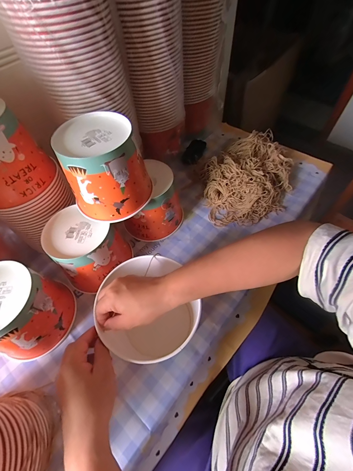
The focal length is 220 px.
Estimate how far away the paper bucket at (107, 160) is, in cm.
40.9
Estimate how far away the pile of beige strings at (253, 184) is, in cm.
61.0
